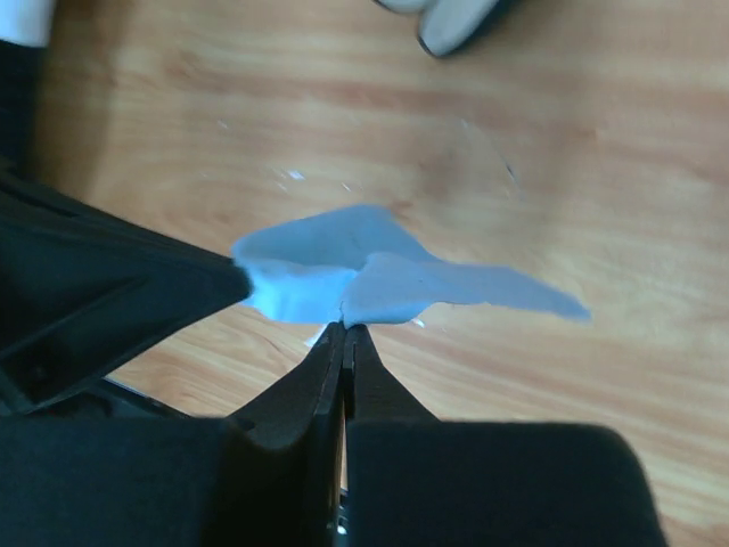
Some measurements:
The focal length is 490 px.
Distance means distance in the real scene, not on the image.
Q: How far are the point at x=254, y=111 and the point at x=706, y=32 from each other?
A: 25.7 centimetres
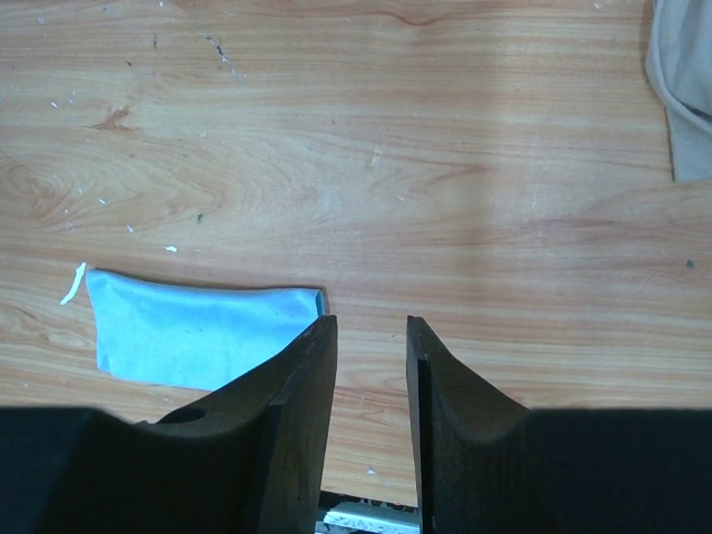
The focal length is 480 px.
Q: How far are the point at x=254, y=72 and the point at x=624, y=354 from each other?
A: 21.9 centimetres
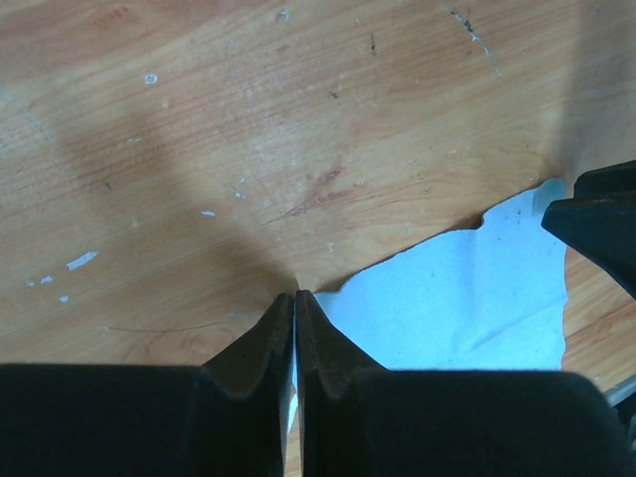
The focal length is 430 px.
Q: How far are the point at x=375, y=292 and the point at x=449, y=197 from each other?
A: 4.6 centimetres
